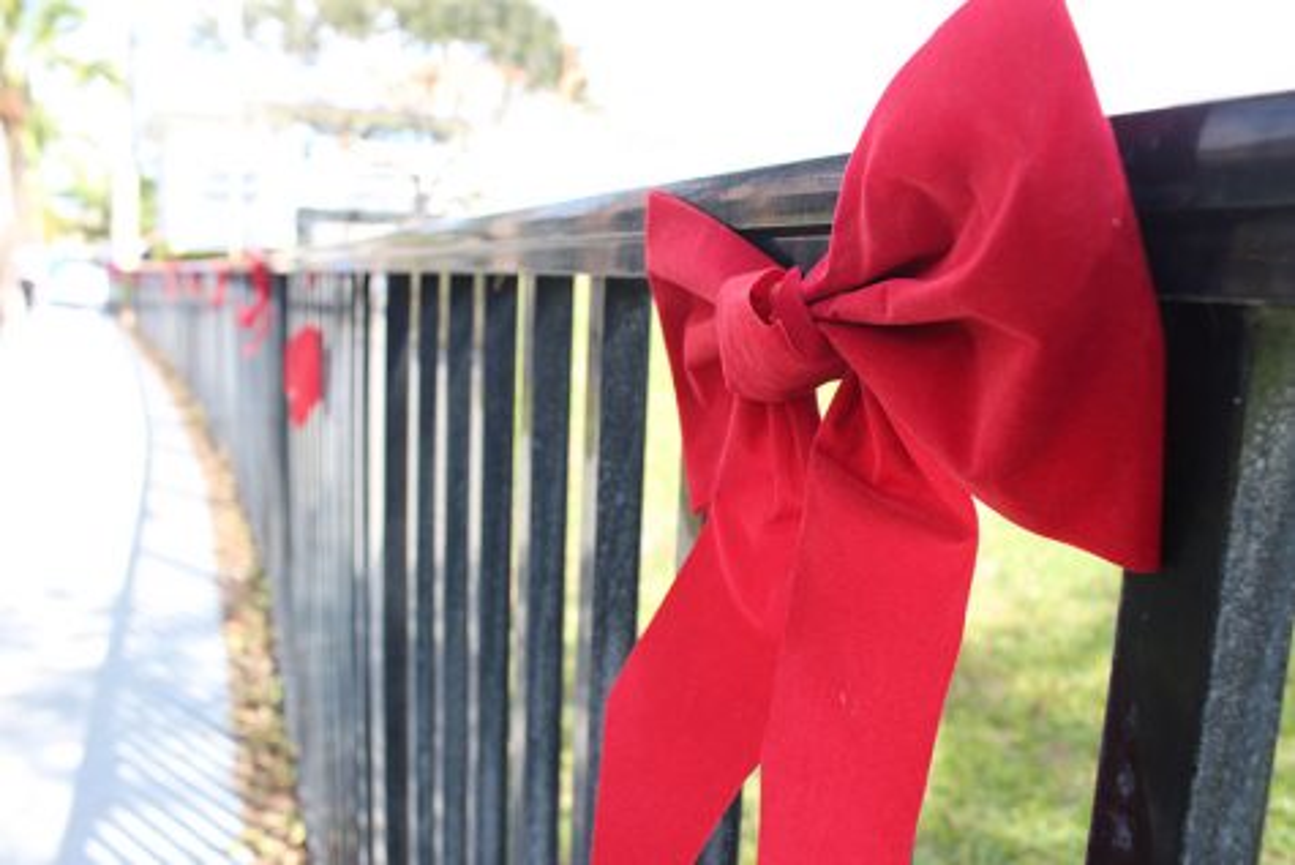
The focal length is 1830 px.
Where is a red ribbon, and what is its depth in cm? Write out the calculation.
Pixel: (303, 372)
Edges: (301, 424), (309, 326)
Span in pixels = √((309 - 301)² + (424 - 326)²) = 98 px
Actual span ≈ 17.7 cm
Distance from the camera = focal length × actual span / span in pixels = 1830 × 17.7 / 98 = 330.5 cm
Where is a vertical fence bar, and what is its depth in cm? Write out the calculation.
Pixel: (426, 568)
Edges: (421, 858), (426, 274)
Span in pixels = √((426 - 421)² + (858 - 274)²) = 584 px
Actual span ≈ 71.0 cm
Distance from the camera = focal length × actual span / span in pixels = 1830 × 71.0 / 584 = 222.5 cm
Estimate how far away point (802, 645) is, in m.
1.183
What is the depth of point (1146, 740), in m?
1.115
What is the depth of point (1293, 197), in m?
0.994
